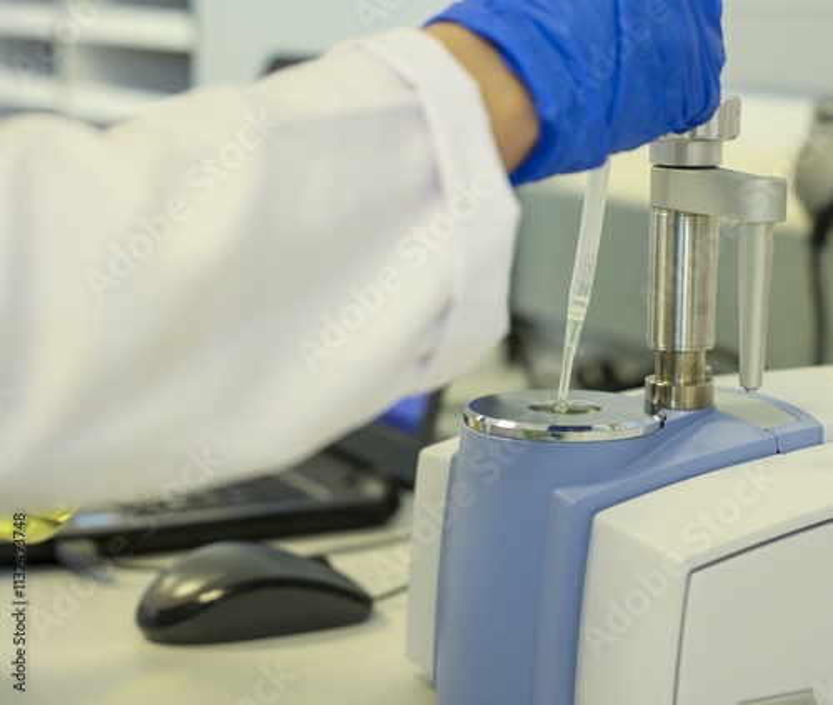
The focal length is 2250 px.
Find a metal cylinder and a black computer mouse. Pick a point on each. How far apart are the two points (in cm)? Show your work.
Metal cylinder: pixel (682, 307), depth ≈ 88.8 cm
Black computer mouse: pixel (247, 595), depth ≈ 100.6 cm
Gap in the image plane ≈ 22.0 cm
Depth gap = 100.6 - 88.8 = 11.8 cm
Total distance = √(gap in the image plane² + depth gap²) = √(22.0² + 11.8²) = 25.0 cm
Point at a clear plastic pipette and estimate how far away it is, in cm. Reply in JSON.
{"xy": [583, 272], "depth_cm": 86.0}
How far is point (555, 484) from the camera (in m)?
0.845
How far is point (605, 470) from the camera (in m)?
0.851
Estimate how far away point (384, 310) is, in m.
0.736
